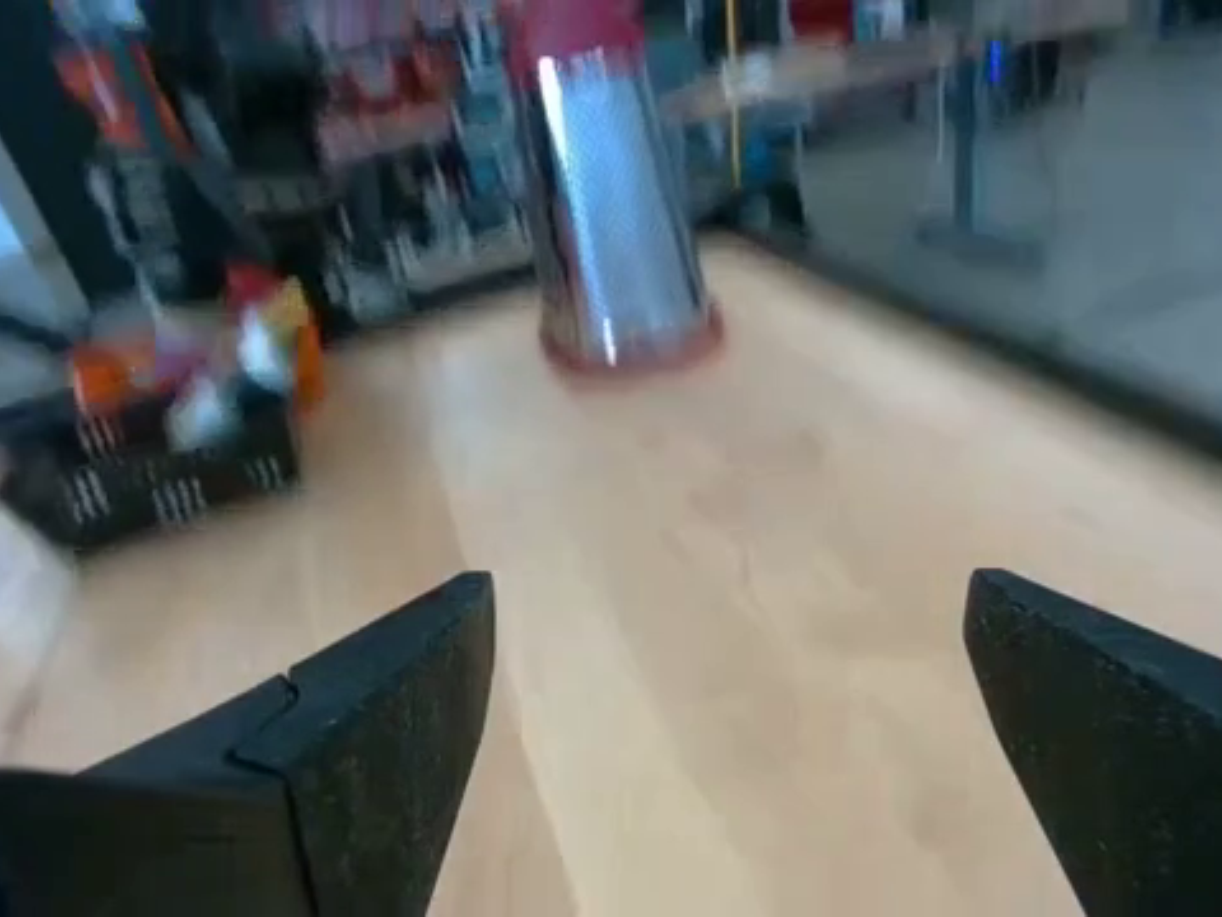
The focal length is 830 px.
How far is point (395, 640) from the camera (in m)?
0.08
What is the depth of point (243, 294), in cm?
50.2
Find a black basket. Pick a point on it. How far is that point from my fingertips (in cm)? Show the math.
Where the fingertips would meet: pixel (728, 604), depth: about 10.9 cm
Black basket: pixel (98, 485), depth: about 44.3 cm
Forward = object depth - fingertip depth = 44.3 - 10.9 = 33.4 cm
Right of the fingertips: about -30.7 cm
Down from the fingertips: about -0.7 cm
Straight-line distance = sqrt(forward^2 + right^2 + down^2) = sqrt(33.4^2 + (-30.7)^2 + (-0.7)^2) = 45.4 cm
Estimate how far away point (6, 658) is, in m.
0.37
